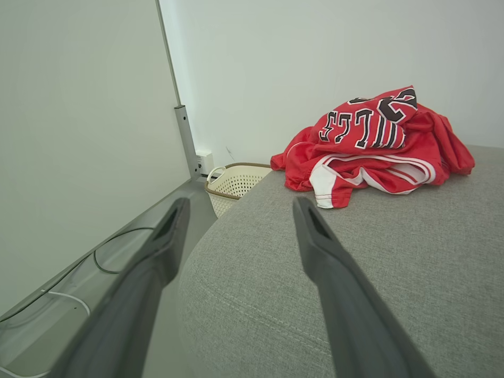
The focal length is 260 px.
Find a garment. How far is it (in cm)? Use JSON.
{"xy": [383, 144], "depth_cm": 31.4}
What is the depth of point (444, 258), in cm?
23.7
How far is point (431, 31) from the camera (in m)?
0.532
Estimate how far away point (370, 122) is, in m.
0.324
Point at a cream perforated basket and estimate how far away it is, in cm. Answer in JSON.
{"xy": [241, 175], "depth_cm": 96.1}
